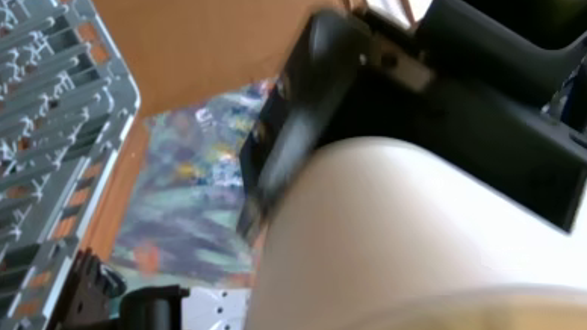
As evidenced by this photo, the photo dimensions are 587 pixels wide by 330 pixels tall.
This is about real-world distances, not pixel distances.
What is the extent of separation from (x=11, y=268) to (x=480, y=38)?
44.4cm

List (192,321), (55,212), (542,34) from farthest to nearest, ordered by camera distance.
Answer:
(55,212) → (192,321) → (542,34)

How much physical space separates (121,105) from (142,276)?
635mm

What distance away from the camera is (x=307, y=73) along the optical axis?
0.147 metres

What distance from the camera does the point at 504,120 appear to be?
0.563 ft

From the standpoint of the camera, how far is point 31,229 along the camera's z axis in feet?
1.569

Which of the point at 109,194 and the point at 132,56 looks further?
the point at 132,56

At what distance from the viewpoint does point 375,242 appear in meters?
0.070

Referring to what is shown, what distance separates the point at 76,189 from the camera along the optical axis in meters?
0.527

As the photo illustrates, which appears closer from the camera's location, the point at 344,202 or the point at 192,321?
the point at 344,202

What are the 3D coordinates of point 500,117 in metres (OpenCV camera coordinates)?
(0.068, -0.016, 0.172)

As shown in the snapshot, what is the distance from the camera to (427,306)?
0.055 m

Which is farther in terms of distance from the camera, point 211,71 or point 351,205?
point 211,71

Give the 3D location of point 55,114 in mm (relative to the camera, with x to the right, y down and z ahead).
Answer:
(-317, -68, 623)

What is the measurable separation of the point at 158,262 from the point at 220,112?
17.56 inches

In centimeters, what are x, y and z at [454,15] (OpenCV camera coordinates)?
(5.3, -4.9, 17.2)

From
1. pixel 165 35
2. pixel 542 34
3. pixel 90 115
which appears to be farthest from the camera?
pixel 165 35

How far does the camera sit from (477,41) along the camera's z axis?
0.174 meters

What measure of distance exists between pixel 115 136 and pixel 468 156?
0.532m

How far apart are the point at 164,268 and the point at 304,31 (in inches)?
44.44

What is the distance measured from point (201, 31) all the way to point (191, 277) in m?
0.629

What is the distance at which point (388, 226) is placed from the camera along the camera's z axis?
74 mm

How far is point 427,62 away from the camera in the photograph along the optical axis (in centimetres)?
18.2
